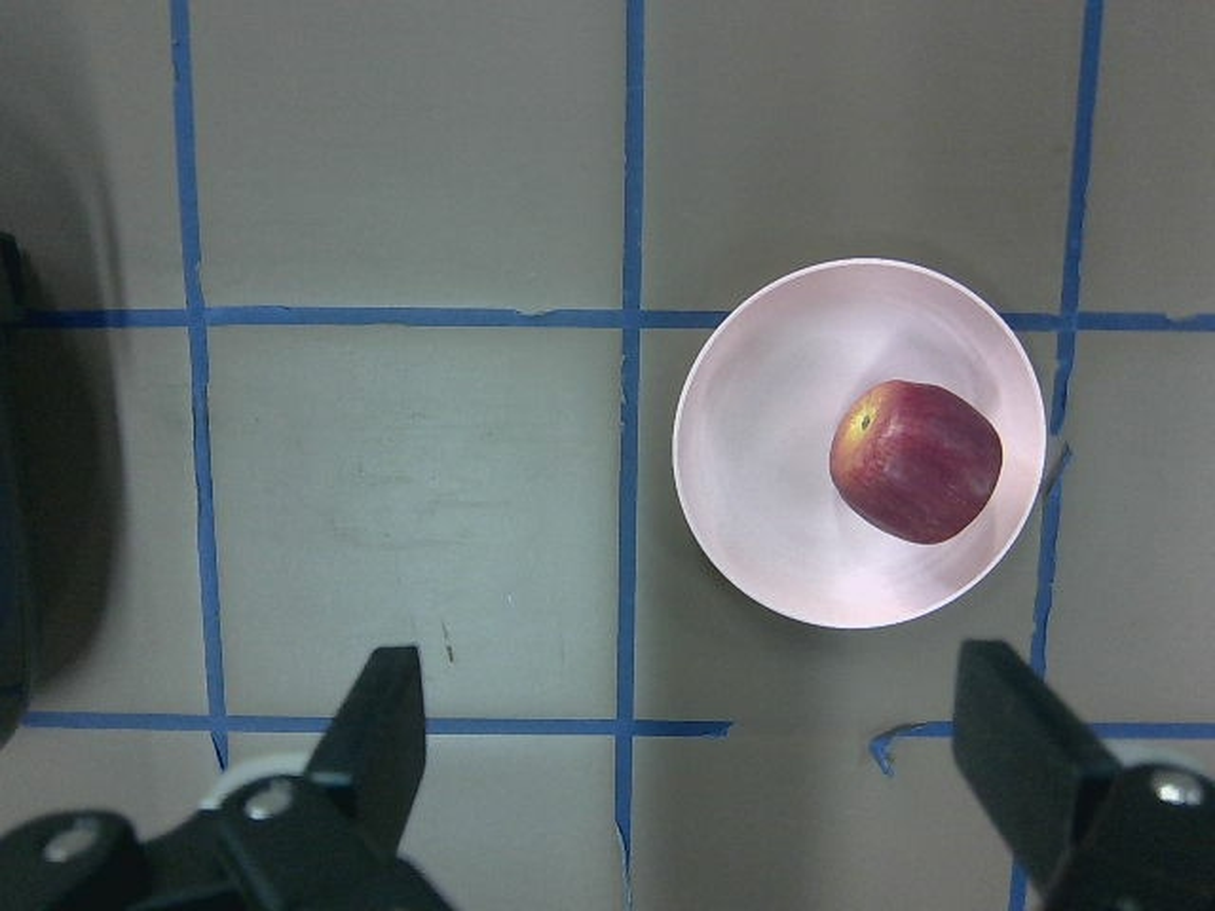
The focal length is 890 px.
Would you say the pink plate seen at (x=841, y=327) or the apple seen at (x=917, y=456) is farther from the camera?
The more distant is the pink plate.
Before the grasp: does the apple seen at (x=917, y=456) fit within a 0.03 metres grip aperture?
No.
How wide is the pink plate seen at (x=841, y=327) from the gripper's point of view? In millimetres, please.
roughly 197 millimetres
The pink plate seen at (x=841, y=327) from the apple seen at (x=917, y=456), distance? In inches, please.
About 3.8 inches apart.
